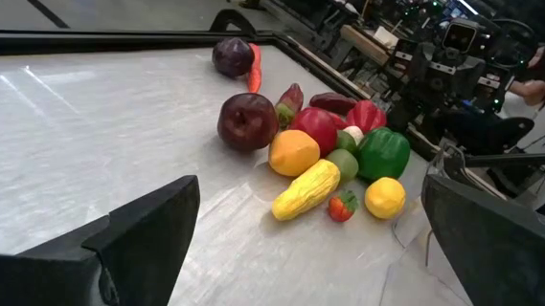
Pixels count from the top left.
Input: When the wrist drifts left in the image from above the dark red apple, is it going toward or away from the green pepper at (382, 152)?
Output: away from
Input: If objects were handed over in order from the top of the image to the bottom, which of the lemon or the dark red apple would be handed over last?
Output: the lemon
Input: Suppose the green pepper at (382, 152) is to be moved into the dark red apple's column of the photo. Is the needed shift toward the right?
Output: no
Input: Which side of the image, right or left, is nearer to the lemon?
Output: right
